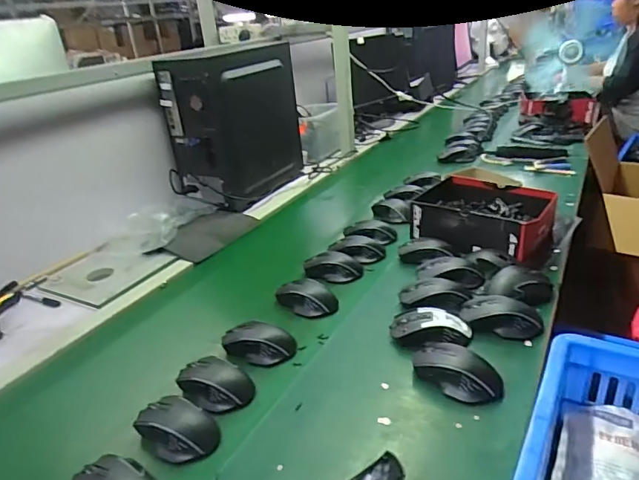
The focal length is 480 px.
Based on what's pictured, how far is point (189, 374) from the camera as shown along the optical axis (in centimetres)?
67.5

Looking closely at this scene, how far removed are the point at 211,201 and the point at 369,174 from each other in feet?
1.807

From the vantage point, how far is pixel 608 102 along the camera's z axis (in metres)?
2.211

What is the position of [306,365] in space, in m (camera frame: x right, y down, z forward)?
(-0.020, 0.186, 0.704)

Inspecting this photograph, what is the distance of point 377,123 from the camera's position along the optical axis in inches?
75.08

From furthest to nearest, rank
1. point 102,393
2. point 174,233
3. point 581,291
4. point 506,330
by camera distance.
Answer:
point 581,291 > point 174,233 > point 102,393 > point 506,330

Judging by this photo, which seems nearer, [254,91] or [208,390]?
[208,390]

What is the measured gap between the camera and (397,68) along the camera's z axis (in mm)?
2120

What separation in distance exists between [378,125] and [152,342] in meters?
1.316

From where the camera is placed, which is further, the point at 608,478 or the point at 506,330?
the point at 506,330

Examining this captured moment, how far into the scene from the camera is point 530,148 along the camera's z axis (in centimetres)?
144.3

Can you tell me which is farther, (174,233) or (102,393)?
(174,233)

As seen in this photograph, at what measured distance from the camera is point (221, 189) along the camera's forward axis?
121.6 centimetres

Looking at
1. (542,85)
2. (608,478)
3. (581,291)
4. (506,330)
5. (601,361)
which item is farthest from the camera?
(542,85)

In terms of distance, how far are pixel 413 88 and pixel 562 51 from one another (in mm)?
582

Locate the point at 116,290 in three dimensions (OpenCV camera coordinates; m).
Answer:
(-0.399, 0.098, 0.936)

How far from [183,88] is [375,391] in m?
0.832

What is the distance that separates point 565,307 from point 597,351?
1027 millimetres

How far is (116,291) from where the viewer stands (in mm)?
931

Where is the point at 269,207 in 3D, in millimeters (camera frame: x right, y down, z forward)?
(-131, -85, 1257)

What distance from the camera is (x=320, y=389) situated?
2.129 ft

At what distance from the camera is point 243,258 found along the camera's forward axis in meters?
1.067

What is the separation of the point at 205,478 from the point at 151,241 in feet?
2.045
